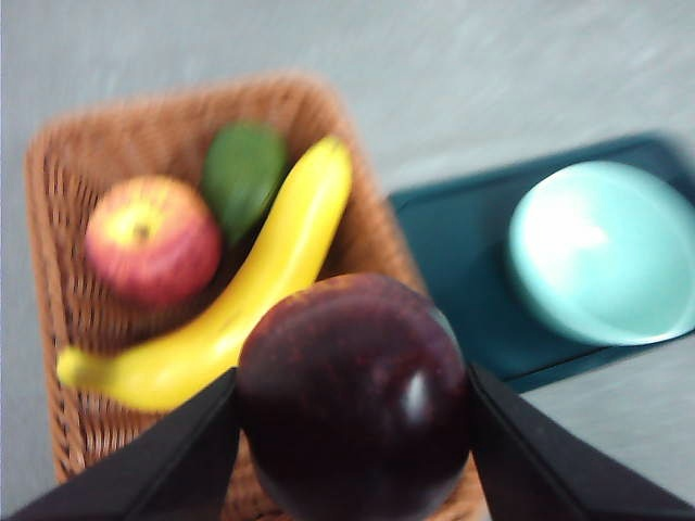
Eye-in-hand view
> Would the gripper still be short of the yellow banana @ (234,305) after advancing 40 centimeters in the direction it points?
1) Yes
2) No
2
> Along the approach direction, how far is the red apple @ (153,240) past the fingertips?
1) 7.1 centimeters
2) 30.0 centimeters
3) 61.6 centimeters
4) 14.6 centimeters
4
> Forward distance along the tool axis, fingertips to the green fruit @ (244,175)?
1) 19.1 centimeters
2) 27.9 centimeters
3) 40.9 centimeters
1
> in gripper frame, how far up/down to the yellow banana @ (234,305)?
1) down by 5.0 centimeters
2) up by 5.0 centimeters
1
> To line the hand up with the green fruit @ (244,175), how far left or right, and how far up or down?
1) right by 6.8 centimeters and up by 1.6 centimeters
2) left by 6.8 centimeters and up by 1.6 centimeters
2
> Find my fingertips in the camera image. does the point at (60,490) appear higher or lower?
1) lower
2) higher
1
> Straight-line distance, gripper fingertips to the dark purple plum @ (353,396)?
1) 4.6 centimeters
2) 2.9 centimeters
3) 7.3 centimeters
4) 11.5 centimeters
2
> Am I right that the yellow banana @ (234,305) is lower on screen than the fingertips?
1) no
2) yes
1
